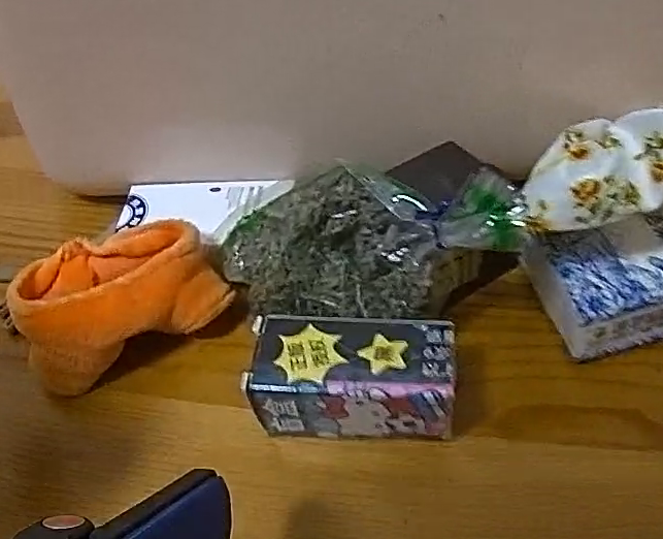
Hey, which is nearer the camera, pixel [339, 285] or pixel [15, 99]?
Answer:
Pixel [339, 285]
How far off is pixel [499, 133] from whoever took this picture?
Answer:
234 millimeters
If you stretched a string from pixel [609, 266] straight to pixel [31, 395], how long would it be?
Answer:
175 millimeters
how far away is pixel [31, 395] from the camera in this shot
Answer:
222 millimeters
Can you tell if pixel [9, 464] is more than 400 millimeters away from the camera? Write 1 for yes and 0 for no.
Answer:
0
